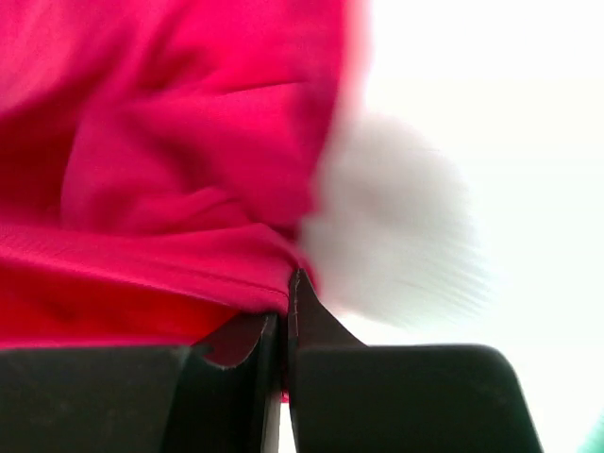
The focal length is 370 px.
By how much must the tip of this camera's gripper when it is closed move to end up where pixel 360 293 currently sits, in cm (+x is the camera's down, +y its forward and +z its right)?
(0.9, 1.5, 3.0)

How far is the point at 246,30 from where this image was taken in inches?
5.80

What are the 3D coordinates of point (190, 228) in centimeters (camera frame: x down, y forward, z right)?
(0.0, 15.9, -4.8)

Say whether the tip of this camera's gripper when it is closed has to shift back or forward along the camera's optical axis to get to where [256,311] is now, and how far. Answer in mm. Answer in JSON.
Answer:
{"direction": "back", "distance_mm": 51}

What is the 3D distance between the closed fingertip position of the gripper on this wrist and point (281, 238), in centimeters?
1.9

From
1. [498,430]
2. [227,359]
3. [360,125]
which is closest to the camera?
[498,430]

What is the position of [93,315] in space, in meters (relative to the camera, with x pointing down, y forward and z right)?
(0.038, 0.162, -0.092)

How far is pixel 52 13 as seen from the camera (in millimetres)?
172

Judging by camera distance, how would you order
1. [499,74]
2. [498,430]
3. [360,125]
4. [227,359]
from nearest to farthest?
[498,430] → [227,359] → [499,74] → [360,125]

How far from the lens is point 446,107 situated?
0.448ft

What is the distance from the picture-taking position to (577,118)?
121 mm

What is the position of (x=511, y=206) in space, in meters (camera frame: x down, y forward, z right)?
(-0.008, 0.133, 0.075)

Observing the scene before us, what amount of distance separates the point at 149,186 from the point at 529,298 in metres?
0.157

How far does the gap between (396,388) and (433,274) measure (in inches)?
4.97

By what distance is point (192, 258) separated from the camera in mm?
150

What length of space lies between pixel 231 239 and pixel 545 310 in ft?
0.397

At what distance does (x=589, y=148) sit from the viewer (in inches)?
4.75

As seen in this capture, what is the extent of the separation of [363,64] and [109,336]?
0.156m

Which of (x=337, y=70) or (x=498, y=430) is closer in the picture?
(x=498, y=430)

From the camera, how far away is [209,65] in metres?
0.153

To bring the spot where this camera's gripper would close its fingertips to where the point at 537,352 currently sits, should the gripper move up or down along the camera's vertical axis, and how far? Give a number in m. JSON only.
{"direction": "down", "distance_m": 0.027}

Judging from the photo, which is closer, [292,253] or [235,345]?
[235,345]

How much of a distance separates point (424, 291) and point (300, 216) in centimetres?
6.0

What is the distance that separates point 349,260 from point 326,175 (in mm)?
39

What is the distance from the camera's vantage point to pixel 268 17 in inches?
5.72

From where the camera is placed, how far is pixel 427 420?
0.029 metres

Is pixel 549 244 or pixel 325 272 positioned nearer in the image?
pixel 549 244
